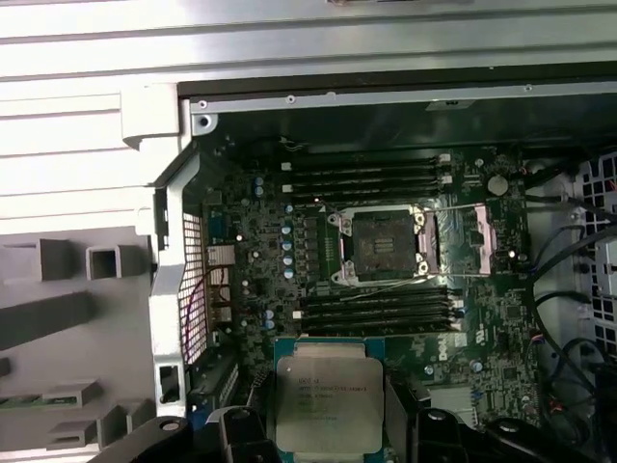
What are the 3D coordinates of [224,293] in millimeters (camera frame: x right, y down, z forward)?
(-75, 51, 345)

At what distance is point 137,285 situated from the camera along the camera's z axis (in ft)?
1.23

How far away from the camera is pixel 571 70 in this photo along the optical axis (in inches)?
8.60

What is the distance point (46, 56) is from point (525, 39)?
19.13 inches

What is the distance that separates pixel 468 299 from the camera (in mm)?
366

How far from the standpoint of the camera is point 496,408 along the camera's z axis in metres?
0.36

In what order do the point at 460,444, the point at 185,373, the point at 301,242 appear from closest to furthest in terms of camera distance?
the point at 460,444, the point at 185,373, the point at 301,242

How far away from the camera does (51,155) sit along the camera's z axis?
38.0 centimetres

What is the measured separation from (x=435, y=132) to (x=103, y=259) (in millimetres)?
314

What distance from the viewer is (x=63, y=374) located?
368mm

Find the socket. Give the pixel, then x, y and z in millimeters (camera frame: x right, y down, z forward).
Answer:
[383, 242], at (72, 6, 363)

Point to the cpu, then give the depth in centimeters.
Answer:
(327, 398), 15.1 centimeters

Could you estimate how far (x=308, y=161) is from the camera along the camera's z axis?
364 mm

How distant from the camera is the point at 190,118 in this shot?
0.21 metres

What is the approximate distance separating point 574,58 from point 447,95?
27.1 cm

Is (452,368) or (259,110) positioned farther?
(452,368)

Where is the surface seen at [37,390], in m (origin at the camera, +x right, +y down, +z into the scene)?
(-0.263, 0.149, 0.367)

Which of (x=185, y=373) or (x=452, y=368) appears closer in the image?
(x=185, y=373)

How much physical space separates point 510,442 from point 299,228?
27.7cm
